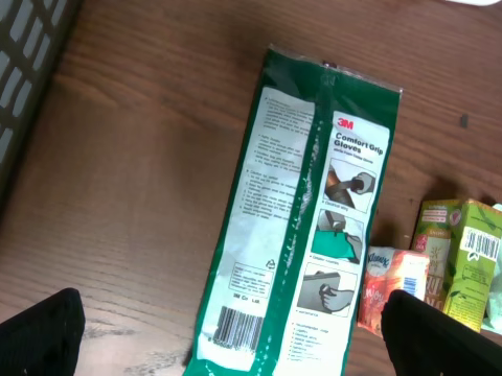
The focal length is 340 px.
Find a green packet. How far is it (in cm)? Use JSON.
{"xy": [277, 308], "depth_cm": 28.4}
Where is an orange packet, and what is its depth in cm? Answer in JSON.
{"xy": [396, 267], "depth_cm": 27.2}
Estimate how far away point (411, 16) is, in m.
0.35
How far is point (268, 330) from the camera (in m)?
0.28
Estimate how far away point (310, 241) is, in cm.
29.2
